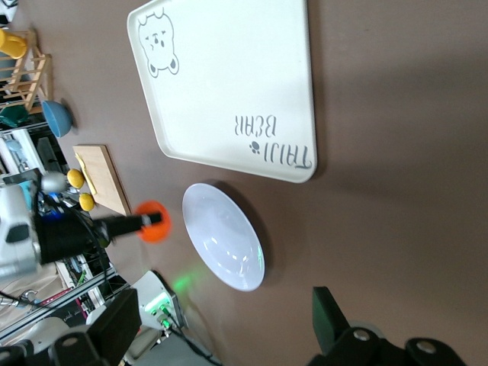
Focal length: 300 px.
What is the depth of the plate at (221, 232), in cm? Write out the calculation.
Physical size ≈ 21.5 cm
Opposite edges: (190, 187), (256, 287)
Size in the image = √((256 - 190)² + (287 - 187)²) = 120 px
Depth = focal length × physical size / size in the image = 300 × 21.5 / 120 = 53.8 cm
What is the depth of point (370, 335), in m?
0.10
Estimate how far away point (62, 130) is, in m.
1.02
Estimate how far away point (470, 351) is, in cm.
31.5
